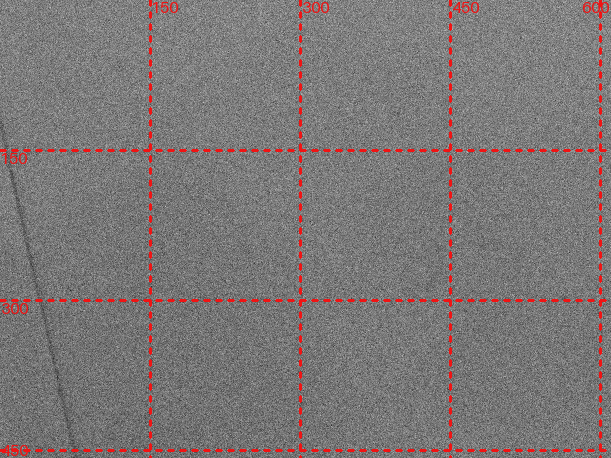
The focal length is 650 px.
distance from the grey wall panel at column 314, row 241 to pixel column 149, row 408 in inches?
6.3 inches

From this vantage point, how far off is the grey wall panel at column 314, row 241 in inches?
13.5 inches

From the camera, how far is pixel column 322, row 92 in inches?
13.3 inches

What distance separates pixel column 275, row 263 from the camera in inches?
14.0 inches

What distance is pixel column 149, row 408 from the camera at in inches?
16.1 inches

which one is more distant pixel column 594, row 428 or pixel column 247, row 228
pixel column 247, row 228

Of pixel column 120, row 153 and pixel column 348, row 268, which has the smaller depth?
pixel column 348, row 268

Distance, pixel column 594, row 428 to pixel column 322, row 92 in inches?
8.1 inches

